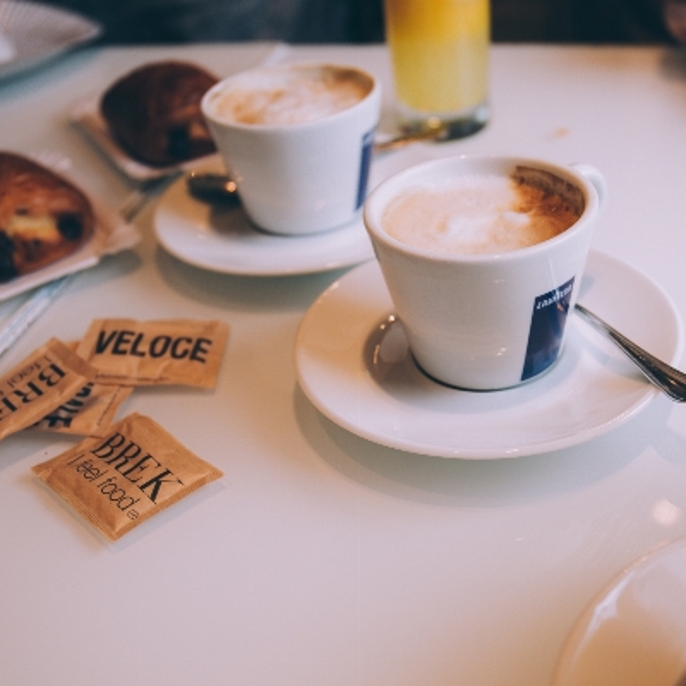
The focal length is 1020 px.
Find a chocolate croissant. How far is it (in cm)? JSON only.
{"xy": [160, 112], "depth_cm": 57.4}
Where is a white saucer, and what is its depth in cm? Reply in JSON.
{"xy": [481, 421], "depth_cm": 35.7}
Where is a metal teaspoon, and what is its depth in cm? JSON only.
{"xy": [228, 187], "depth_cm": 50.9}
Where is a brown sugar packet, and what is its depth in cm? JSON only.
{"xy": [126, 474], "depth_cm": 36.6}
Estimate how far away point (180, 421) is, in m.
0.395
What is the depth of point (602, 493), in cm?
34.8
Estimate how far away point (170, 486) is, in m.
0.357
